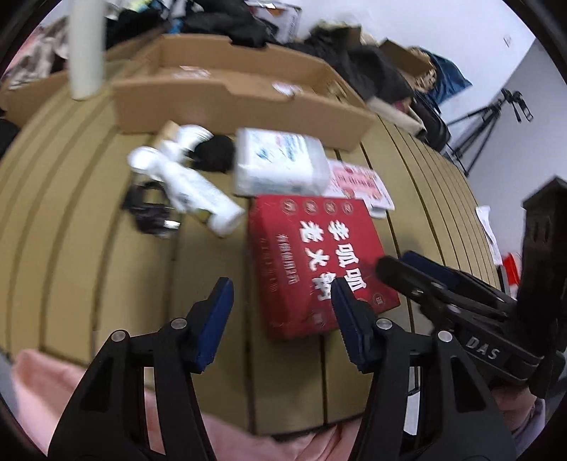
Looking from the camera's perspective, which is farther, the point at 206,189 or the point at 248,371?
the point at 206,189

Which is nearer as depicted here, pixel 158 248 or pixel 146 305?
pixel 146 305

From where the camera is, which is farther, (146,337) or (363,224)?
(363,224)

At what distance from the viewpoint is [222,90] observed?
0.175 m

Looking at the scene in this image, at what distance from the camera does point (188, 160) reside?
185mm

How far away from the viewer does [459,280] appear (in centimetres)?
13.2

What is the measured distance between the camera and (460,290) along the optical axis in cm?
12.9

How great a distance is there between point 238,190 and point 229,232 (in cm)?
3.8

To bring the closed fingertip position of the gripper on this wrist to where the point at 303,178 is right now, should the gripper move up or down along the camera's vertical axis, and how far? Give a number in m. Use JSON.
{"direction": "up", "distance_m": 0.074}

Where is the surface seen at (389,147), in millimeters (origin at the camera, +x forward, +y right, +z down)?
(367, 209, -152)

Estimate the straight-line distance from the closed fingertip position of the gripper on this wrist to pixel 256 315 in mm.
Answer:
39

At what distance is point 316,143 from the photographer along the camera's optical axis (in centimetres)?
20.0

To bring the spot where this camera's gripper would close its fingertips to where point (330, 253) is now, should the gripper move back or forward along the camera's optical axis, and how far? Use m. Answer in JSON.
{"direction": "forward", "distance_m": 0.024}

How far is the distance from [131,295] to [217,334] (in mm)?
89

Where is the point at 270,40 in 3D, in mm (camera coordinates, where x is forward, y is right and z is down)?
(400, -27, -462)

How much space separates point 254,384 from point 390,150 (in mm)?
411

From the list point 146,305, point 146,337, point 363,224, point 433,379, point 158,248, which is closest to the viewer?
point 433,379

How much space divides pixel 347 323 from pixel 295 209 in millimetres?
98

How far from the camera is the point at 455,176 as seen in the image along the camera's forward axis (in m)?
0.494

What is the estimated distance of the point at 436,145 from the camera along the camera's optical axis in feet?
1.678

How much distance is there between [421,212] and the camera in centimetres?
29.6

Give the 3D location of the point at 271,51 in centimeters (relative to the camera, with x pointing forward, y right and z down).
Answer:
(29.7, -1.8, -30.9)

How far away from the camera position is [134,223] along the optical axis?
0.147 metres

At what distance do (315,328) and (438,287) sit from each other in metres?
0.079

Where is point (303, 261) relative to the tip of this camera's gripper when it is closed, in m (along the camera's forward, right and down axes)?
(0.012, 0.015, -0.011)

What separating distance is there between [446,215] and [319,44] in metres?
0.654

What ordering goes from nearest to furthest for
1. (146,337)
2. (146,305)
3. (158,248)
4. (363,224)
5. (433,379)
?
(433,379)
(146,337)
(146,305)
(158,248)
(363,224)
